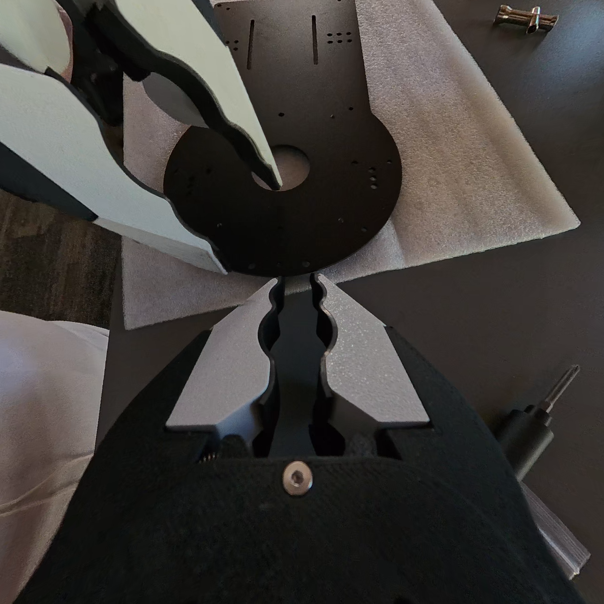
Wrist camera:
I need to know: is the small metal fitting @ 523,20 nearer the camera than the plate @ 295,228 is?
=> no
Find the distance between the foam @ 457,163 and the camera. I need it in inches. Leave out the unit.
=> 6.8
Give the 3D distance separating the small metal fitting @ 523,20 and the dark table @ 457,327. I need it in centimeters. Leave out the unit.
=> 27.6
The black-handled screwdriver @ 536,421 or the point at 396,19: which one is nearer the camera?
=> black-handled screwdriver @ 536,421
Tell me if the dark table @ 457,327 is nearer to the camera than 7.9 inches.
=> yes
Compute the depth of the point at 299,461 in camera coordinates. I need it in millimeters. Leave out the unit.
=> 53
